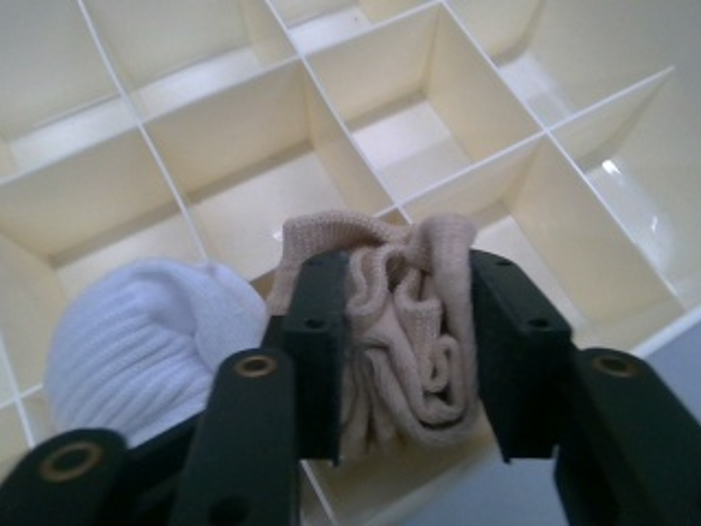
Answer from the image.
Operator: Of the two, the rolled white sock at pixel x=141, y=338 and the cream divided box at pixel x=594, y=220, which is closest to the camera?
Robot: Going with the rolled white sock.
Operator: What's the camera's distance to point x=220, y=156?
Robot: Roughly 18 centimeters.
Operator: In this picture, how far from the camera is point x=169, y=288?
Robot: It's 11 centimeters away.
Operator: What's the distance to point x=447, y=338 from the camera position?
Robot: The depth is 9 centimeters.
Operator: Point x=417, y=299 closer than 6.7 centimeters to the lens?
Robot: No
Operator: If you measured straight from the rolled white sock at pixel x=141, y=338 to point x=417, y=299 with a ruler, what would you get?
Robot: Approximately 6 centimeters.
